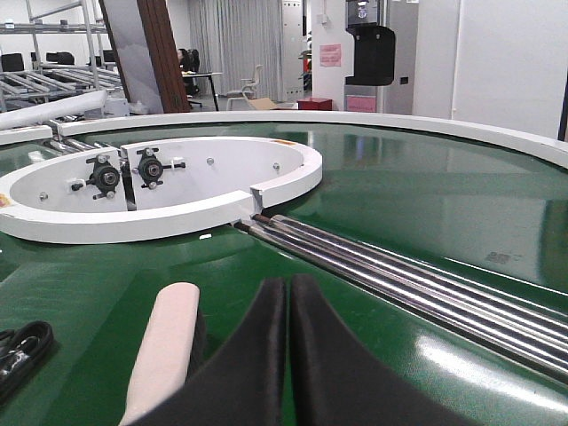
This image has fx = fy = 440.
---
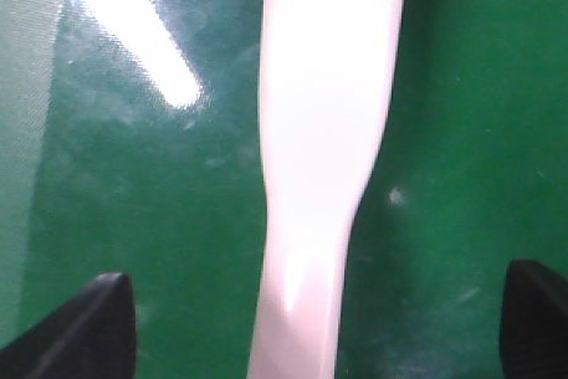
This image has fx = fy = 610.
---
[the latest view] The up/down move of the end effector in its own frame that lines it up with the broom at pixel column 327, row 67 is 3.2 centimeters up.
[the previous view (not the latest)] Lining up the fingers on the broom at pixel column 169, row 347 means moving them 8.1 centimeters left and 14.2 centimeters down.
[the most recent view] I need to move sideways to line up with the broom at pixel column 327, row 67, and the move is 0.4 centimeters right.
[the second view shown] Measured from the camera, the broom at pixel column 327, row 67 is 17.7 centimeters away.
